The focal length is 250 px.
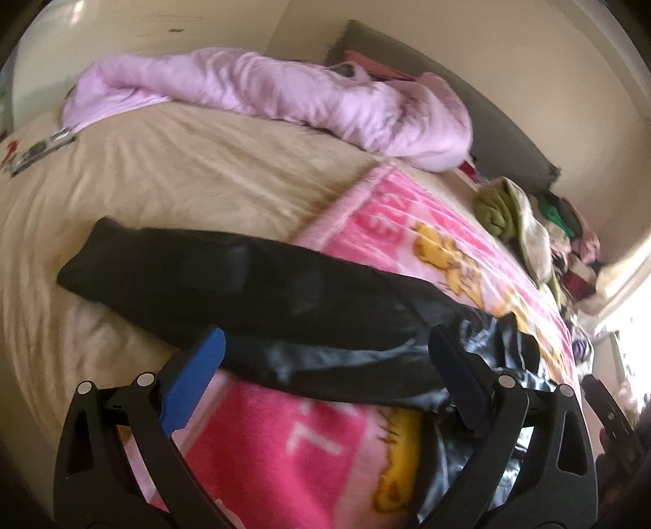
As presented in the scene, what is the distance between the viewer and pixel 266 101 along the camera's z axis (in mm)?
527

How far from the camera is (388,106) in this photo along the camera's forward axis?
2.334ft

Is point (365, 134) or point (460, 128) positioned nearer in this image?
point (365, 134)

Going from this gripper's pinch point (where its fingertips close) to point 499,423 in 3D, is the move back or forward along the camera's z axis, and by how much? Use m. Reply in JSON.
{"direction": "back", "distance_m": 0.087}

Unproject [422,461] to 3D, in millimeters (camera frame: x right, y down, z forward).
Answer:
(94, 196, 169)

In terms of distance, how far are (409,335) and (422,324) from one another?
0.03 m

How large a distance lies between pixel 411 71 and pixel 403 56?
143mm

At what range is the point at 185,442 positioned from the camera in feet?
0.38

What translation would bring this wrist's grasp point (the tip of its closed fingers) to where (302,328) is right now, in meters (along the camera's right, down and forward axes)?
(-0.019, 0.024, 0.075)

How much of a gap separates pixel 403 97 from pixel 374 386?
984 mm

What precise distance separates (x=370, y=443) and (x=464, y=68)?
92.94 inches

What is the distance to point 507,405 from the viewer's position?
0.05 meters

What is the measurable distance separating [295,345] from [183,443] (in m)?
0.12

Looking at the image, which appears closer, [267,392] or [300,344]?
[267,392]

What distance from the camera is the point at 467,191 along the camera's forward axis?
3.565 ft

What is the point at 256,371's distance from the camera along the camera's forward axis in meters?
0.17

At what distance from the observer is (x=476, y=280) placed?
466 millimetres

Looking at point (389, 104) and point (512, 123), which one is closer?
point (389, 104)

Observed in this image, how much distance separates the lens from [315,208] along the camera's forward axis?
387 millimetres

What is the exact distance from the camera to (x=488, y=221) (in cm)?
82.8

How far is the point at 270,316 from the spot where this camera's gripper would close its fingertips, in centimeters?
8.3

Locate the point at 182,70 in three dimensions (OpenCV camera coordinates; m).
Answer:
(-0.353, -0.467, 0.411)

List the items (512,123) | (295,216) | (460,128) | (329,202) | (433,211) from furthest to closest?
(512,123) > (460,128) > (433,211) > (329,202) > (295,216)

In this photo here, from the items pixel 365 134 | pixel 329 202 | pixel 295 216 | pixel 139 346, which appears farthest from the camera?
pixel 365 134

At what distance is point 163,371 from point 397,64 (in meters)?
2.15

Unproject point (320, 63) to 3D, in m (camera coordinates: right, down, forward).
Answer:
(-0.042, -1.790, 1.782)

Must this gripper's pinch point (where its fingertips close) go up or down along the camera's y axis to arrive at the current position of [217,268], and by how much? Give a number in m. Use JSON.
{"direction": "up", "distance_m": 0.027}
